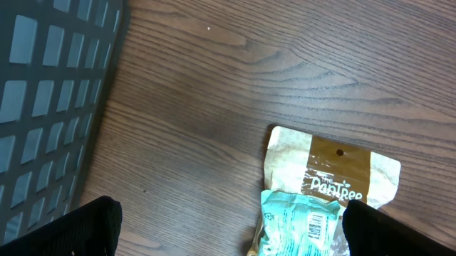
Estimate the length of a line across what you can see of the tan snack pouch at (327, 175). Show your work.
True size ≈ 14.8 cm
Opposite edges: (265, 158), (395, 194)
Apparent size = √((395 - 265)² + (194 - 158)²) = 135 px
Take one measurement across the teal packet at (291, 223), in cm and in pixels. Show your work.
True size ≈ 7.4 cm
Opposite edges: (263, 222), (336, 225)
Apparent size = √((336 - 263)² + (225 - 222)²) = 73 px
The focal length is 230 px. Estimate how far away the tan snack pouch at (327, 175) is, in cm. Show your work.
Distance = focal length · true size / apparent size = 230 · 14.8 / 135 = 25.2 cm
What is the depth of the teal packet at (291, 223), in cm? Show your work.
Distance = focal length · true size / apparent size = 230 · 7.4 / 73 = 23.3 cm
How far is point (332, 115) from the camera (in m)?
0.263
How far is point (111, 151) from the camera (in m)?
0.289
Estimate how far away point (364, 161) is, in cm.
24.9
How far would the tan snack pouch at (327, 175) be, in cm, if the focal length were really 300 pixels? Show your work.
Distance = focal length · true size / apparent size = 300 · 14.8 / 135 = 32.9 cm
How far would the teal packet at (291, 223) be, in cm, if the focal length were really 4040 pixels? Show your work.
Distance = focal length · true size / apparent size = 4040 · 7.4 / 73 = 409.5 cm
